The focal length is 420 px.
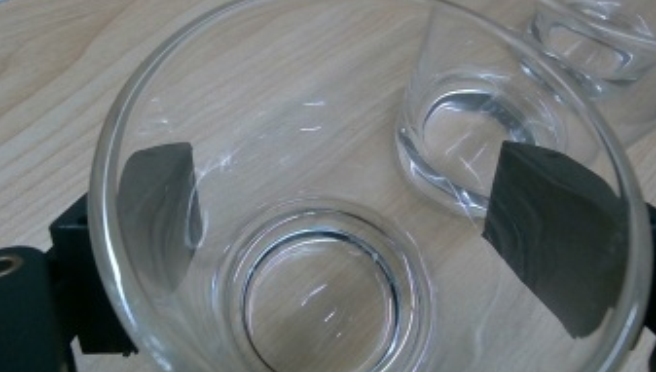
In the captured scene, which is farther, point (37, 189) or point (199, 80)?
point (199, 80)

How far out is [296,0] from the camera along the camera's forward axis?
0.669ft

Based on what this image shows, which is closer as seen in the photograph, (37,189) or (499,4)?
(37,189)

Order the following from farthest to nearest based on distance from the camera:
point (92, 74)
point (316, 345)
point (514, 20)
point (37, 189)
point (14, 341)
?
1. point (514, 20)
2. point (92, 74)
3. point (37, 189)
4. point (316, 345)
5. point (14, 341)

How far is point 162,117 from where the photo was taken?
0.162 m

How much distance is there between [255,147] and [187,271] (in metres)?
0.059

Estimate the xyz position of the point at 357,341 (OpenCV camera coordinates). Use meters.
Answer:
(0.008, 0.044, 0.121)

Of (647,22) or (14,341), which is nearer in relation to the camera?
(14,341)

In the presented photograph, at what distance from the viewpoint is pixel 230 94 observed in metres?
0.173

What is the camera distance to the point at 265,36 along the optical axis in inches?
7.51

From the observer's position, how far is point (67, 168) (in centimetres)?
14.5

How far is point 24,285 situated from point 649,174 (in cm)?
21.7

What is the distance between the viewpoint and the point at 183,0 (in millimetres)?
194

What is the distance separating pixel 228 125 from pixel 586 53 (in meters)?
0.188

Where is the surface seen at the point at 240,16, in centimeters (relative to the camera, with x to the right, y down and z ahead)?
(-4.1, -7.9, 19.4)

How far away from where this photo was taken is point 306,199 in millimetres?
153

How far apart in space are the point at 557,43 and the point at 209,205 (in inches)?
7.75

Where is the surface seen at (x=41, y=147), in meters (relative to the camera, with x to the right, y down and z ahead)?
(-0.102, -0.014, 0.148)

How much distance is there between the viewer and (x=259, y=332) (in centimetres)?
11.8

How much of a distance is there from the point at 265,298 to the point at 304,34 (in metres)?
0.125

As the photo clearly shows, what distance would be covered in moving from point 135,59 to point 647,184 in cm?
21.9

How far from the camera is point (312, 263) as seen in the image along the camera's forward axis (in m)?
0.136

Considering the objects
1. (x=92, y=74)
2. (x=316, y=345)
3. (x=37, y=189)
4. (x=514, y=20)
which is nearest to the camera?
(x=316, y=345)
